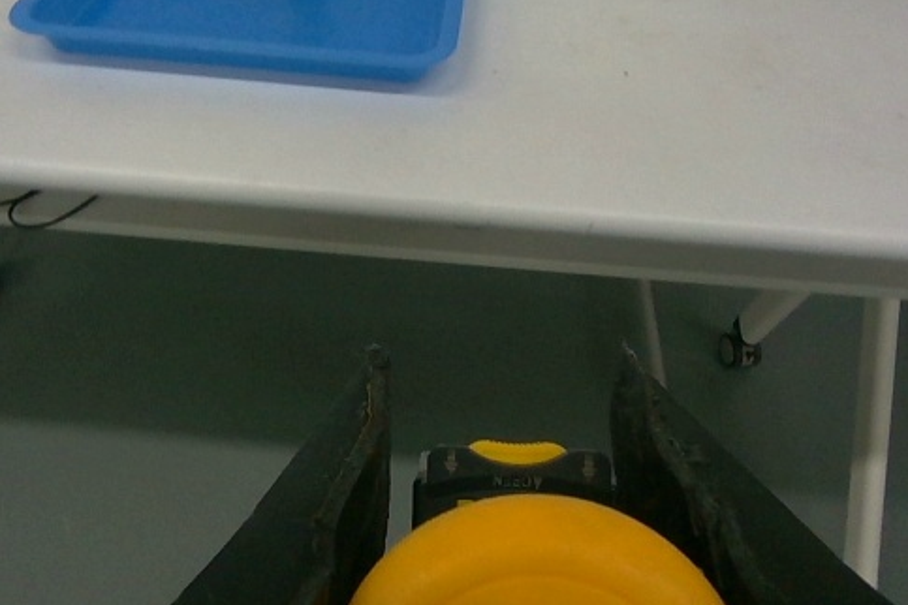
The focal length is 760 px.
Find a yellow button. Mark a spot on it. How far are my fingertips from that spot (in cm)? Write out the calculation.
Where the fingertips would meet: pixel (502, 383), depth ≈ 10.1 cm
Yellow button: pixel (534, 583), depth ≈ 6.5 cm
Forward = object depth − fingertip depth = 6.5 − 10.1 = -3.6 cm
Right of the fingertips ≈ 0.0 cm
Down from the fingertips ≈ 0.9 cm
Straight-line distance = √(forward² + right² + down²) = √((-3.6)² + 0.0² + 0.9²) = 3.7 cm
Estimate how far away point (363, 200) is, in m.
0.475
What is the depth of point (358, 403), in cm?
8.5
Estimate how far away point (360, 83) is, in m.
0.555
